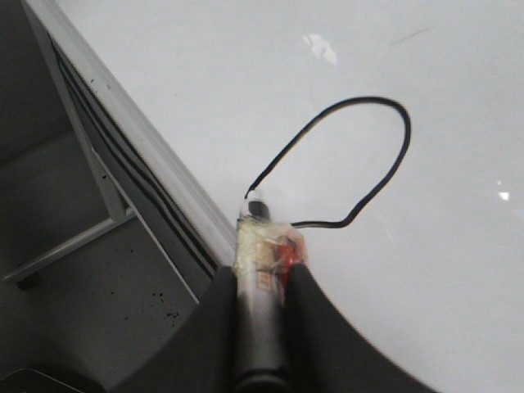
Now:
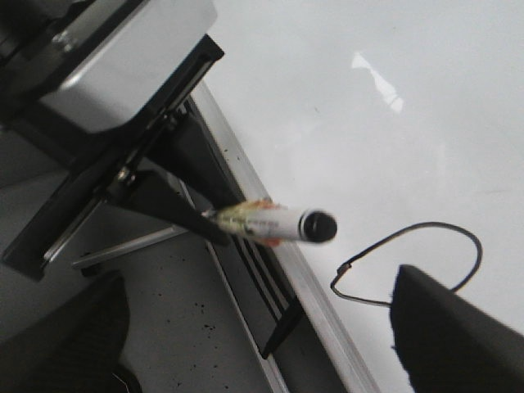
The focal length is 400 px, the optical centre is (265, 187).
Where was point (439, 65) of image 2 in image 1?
out of view
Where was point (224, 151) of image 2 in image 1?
[90, 81]
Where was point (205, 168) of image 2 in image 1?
moved
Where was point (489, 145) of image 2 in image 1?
out of view
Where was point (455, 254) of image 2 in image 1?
[378, 133]
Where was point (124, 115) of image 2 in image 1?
moved
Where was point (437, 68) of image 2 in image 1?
out of view
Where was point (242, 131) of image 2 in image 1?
[106, 51]
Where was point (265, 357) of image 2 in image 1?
hidden
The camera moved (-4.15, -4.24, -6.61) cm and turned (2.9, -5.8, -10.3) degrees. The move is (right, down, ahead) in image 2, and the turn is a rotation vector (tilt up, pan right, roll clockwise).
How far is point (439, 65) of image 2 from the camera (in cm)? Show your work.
Same point in image 1: out of view, so can't triangulate
Estimated depth: about 25.0 cm
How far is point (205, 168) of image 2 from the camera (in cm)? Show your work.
Same point in image 1: it moved, so can't triangulate
Estimated depth: about 22.3 cm
